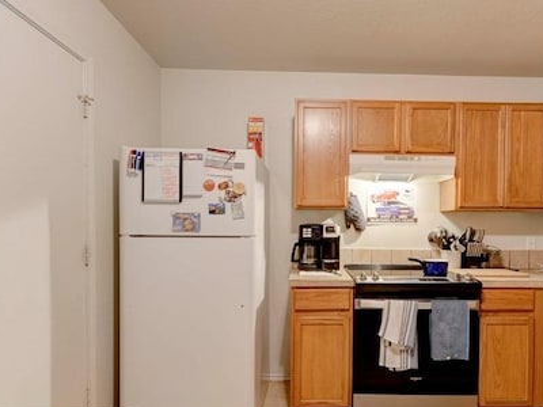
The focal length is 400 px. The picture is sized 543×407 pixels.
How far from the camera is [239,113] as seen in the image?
3.31 meters

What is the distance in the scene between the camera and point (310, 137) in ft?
9.60

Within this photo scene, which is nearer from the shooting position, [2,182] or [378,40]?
[2,182]

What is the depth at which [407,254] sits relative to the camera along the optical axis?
123 inches

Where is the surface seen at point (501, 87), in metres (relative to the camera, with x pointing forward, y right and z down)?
(3.17, 1.86, -0.93)

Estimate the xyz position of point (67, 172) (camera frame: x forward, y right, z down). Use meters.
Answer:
(2.03, -0.95, -0.13)

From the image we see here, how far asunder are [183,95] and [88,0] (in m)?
1.12

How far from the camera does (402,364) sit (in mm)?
2353

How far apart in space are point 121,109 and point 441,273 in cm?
232

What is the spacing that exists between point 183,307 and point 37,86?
128 centimetres

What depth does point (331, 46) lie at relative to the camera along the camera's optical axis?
9.13 feet

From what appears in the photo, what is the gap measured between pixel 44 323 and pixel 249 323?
3.32 ft

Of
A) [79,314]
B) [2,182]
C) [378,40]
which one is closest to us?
[2,182]

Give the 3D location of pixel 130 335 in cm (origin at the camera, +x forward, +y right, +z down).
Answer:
(233, -79, 76)

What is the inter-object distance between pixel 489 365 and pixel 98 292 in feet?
7.83

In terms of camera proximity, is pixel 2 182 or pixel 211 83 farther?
pixel 211 83

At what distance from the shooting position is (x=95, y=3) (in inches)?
92.2

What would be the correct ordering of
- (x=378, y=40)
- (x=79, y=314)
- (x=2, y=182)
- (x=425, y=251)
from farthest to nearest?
(x=425, y=251) → (x=378, y=40) → (x=79, y=314) → (x=2, y=182)

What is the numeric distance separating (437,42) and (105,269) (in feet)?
8.15

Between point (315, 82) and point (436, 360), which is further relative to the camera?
point (315, 82)

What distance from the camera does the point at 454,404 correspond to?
7.64ft

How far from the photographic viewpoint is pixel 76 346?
2.03 m

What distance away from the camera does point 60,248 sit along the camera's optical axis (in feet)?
6.37
